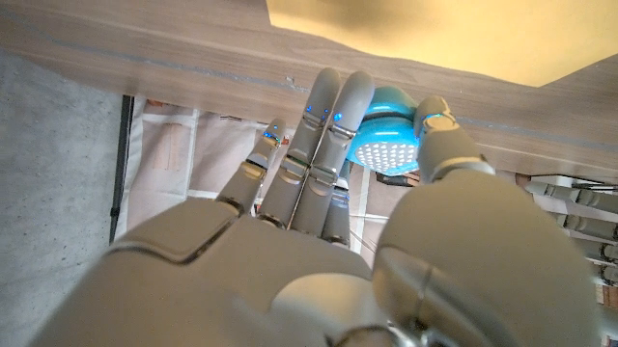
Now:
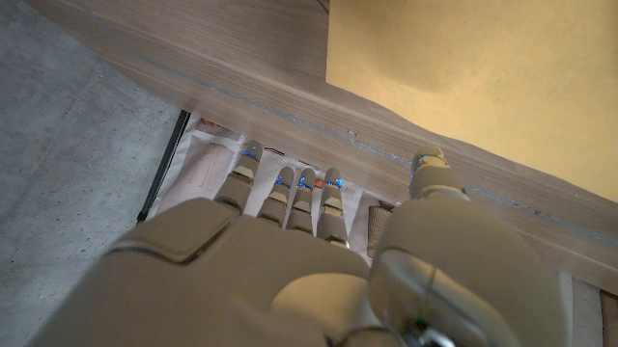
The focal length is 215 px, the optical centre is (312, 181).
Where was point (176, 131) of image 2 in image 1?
[124, 120]
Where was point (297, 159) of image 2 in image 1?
[256, 121]
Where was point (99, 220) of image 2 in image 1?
[70, 226]
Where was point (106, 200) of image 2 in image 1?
[71, 205]
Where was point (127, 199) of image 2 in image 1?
[93, 199]
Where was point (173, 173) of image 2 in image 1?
[134, 163]
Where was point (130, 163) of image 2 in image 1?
[84, 163]
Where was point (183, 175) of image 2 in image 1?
[145, 162]
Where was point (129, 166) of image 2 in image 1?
[84, 166]
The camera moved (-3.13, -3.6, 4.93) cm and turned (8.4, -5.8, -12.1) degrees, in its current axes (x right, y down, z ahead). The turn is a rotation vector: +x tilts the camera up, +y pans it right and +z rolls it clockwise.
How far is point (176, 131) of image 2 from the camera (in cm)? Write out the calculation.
In image 1: (124, 120)
Lens distortion: small
With the camera's turn undone = (124, 120) rotated by (-8.4, 5.8, 12.1) degrees = (177, 125)
Disparity in y = 125 − 131 = -6 px, too small to triangulate
Depth by eye ≈ 67.1 cm
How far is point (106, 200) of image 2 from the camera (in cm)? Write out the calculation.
In image 1: (71, 205)
Lens distortion: small
With the camera's turn undone = (71, 205) rotated by (-8.4, 5.8, 12.1) degrees = (110, 188)
Disparity in y = 188 − 200 = -12 px
Pixels from centre = 188 − 181 = 7 px
Depth = (focal length × move down − pixels from centre × move ahead) / disparity = (215 × (-3.6) − 7 × 4.93) / (-12) = (-774 − 34.51) / (-12) = -808.51 / (-12) = 67.4 cm
